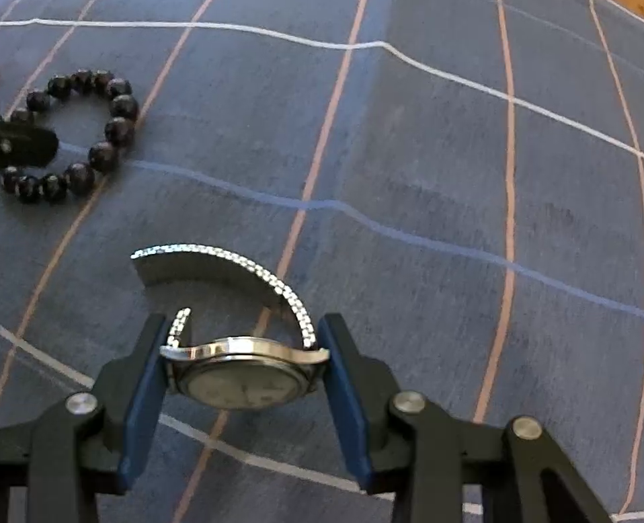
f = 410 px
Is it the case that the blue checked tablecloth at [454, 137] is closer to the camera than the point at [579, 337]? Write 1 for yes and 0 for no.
0
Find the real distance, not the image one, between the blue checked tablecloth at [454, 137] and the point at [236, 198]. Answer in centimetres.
10 centimetres
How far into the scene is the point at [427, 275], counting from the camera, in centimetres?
15 centimetres
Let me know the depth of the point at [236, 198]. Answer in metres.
0.16 metres
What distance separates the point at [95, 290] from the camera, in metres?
0.14 metres
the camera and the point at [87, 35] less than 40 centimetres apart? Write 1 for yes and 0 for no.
1
